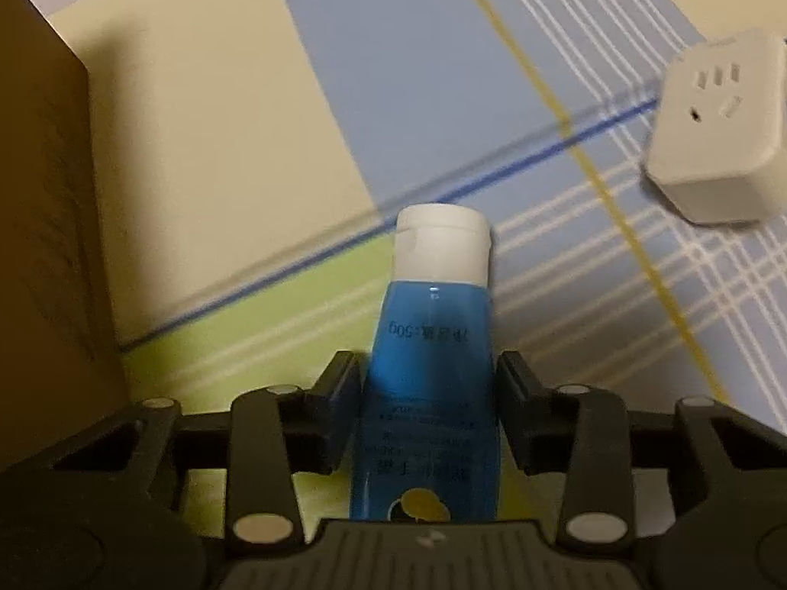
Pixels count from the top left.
Question: If a short strip of tape had to go all the way around its width, which is it less likely to reach around, the white charger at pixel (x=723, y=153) or the white cap at pixel (x=443, y=243)?
A) the white charger B) the white cap
Answer: A) the white charger

Question: If the white charger were knocked straight sideways toward the closer of the photo's left and right edges, which edge would it head for, right or left?
A) right B) left
Answer: A) right

Question: Suppose you set the white cap at pixel (x=443, y=243) and the white charger one over the other. Which one could fully conceal the other beneath it, the white charger or the white cap at pixel (x=443, y=243)?
A) the white cap B) the white charger
Answer: B) the white charger

Question: With a horizontal ruler's zero at the left edge of the photo, which has the smaller reading, the blue hand-cream tube or the white charger?
A) the white charger B) the blue hand-cream tube
Answer: B) the blue hand-cream tube

